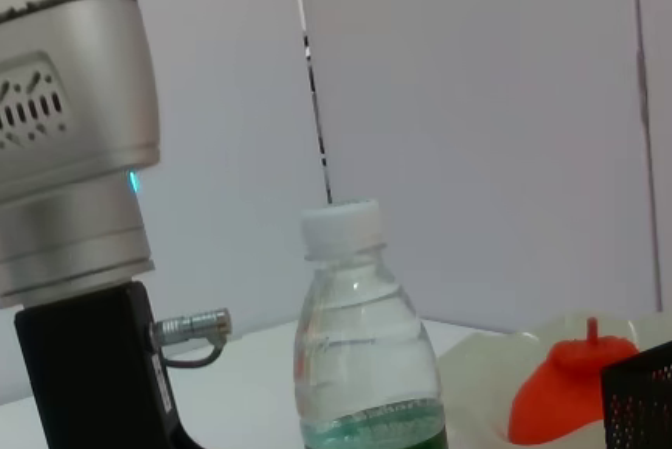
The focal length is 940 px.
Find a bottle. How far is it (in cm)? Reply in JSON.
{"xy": [370, 407], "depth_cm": 37.2}
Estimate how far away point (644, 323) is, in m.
0.583
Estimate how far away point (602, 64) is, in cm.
64.3
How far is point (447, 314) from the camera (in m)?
0.876
